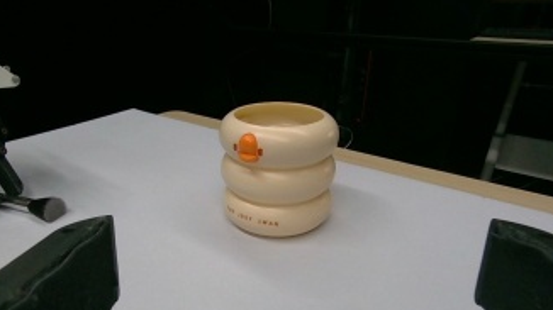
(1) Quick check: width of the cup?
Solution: Roughly 9.7 centimetres.
